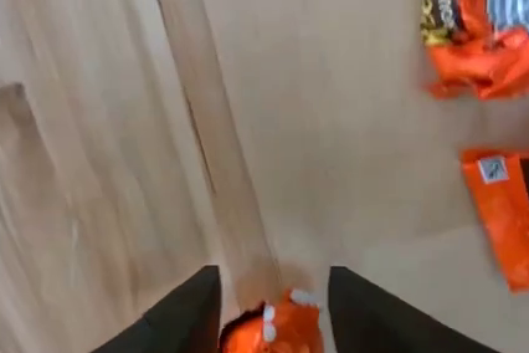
**What is the fingertip distance to the crumpled wrapper at (305, 344)? Round it. Spell it out.**
Four centimetres

